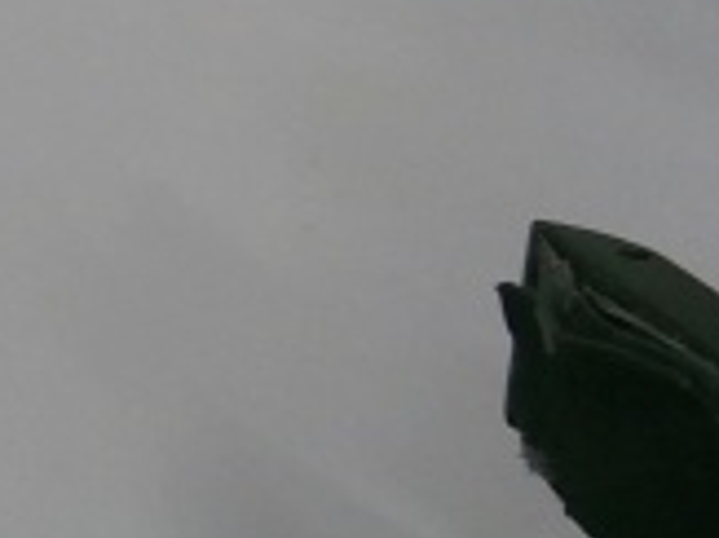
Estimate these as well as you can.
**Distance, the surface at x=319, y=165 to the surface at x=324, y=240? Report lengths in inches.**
Just about 0.7 in.

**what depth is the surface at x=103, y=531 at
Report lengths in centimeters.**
About 17.2 cm.

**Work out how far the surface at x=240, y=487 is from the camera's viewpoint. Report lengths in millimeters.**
175 mm or so.

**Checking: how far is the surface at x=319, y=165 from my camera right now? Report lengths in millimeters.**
The surface at x=319, y=165 sits about 206 mm away.

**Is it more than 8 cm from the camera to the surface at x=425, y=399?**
Yes.

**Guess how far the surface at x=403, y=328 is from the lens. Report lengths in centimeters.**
Its depth is about 18.7 cm.

